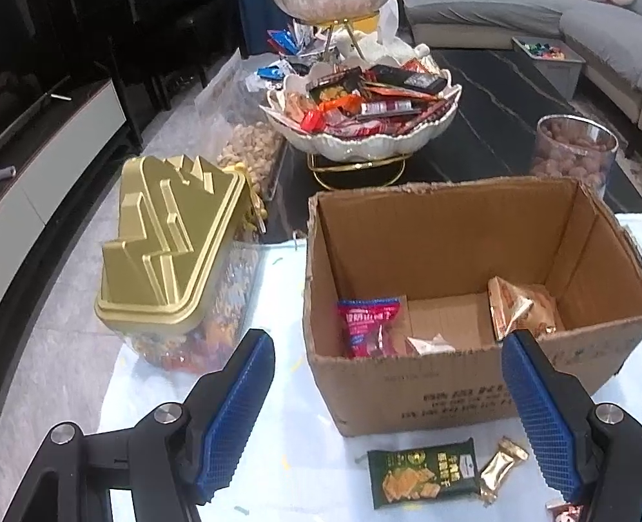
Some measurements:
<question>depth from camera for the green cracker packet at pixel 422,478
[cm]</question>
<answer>27.4 centimetres</answer>
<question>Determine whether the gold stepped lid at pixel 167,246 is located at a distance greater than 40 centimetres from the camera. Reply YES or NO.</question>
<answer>NO</answer>
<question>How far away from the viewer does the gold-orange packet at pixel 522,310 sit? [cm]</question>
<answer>31.8 centimetres</answer>
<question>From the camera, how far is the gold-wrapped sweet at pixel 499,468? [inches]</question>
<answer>10.6 inches</answer>
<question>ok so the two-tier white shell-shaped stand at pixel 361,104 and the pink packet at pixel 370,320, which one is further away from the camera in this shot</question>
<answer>the two-tier white shell-shaped stand</answer>
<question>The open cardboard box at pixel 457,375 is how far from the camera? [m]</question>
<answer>0.222 metres</answer>
